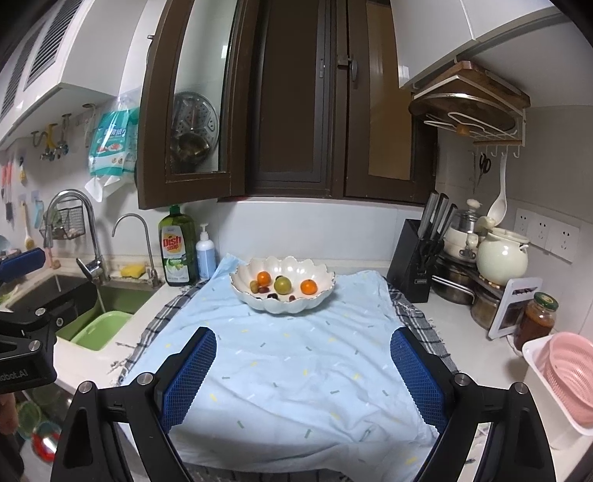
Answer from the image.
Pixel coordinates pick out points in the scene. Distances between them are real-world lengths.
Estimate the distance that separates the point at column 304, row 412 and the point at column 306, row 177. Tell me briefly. ~763 millimeters
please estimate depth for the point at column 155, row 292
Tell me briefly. 684 millimeters.
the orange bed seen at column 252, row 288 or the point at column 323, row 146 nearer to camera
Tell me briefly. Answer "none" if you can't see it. none
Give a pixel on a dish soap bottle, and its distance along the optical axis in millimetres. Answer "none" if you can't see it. column 177, row 247, 657 millimeters
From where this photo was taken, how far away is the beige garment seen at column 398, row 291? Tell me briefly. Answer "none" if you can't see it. none
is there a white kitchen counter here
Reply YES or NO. YES
